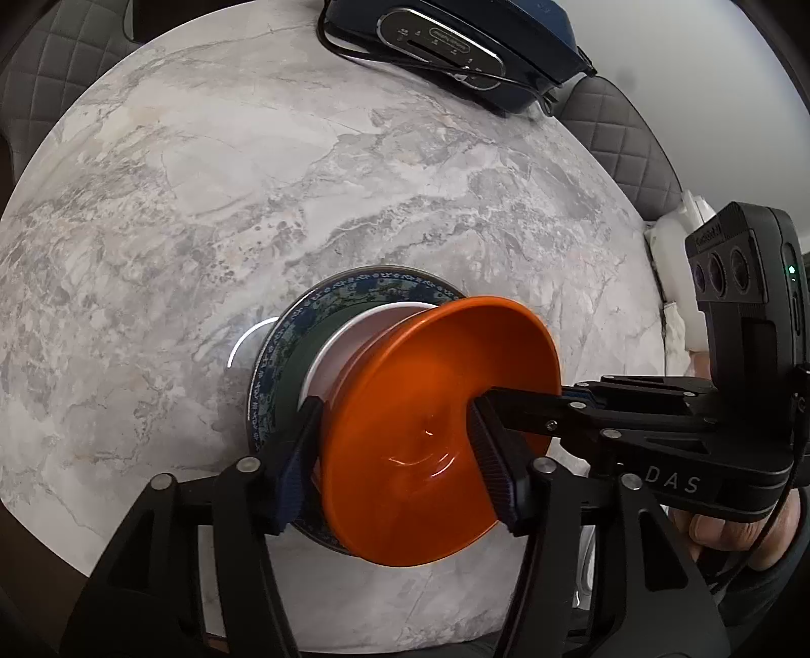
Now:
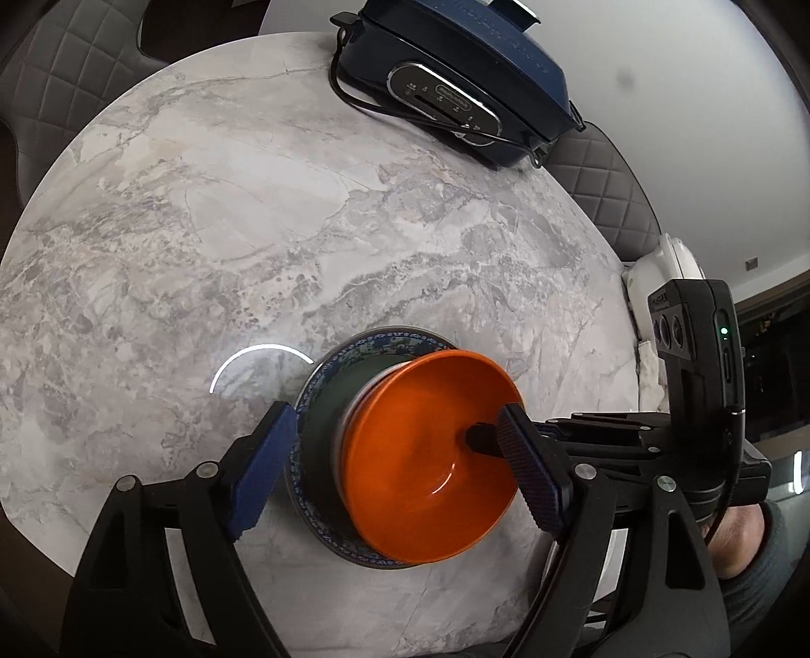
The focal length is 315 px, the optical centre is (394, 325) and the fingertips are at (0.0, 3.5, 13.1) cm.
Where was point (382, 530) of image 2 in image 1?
[367, 523]
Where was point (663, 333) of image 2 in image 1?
[714, 277]
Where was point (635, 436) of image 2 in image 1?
[681, 403]
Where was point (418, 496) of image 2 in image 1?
[415, 480]
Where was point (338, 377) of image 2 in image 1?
[316, 328]
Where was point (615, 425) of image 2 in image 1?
[655, 390]
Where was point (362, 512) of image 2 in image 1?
[342, 503]
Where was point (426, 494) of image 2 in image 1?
[426, 477]
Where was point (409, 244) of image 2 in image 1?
[408, 187]
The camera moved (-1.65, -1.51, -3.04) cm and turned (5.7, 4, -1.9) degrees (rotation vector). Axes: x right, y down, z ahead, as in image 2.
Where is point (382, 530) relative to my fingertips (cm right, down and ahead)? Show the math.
In image 1: (367, 523)
Lens distortion: significant, but it mostly cancels in the depth
Corrected for the turn = (367, 523) rotated by (-5.7, -4, 1.9) degrees = (334, 571)
Disparity in x = 334 - 382 = -48 px
Pixels from centre = 334 - 394 = -60 px
Depth = (focal length * move right - pixels from centre * move ahead) / disparity = (315 * (-1.65) - (-60) * (-3.04)) / (-48) = (-519.75 - 182.4) / (-48) = -702.15 / (-48) = 14.6 cm
Right of the camera ≈ -0.6 cm
Down from the camera ≈ 11.2 cm
Offset = (right, down, depth) - fingertips = (-0.6, 11.2, 14.6) - (0.0, 3.5, 13.1) = (-0.6, 7.7, 1.5) cm
If I closed now, would that point be between the fingertips? no
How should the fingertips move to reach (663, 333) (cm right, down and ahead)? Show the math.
In image 1: (714, 277)
Lens distortion: too large to triangulate
Estimated depth ≈ 13.4 cm
Right of the camera ≈ 15.9 cm
Down from the camera ≈ 0.5 cm
Offset = (right, down, depth) - fingertips = (15.9, 0.5, 13.4) - (0.0, 3.5, 13.1) = (15.9, -3.0, 0.3) cm
If I closed now, would that point be between the fingertips? no
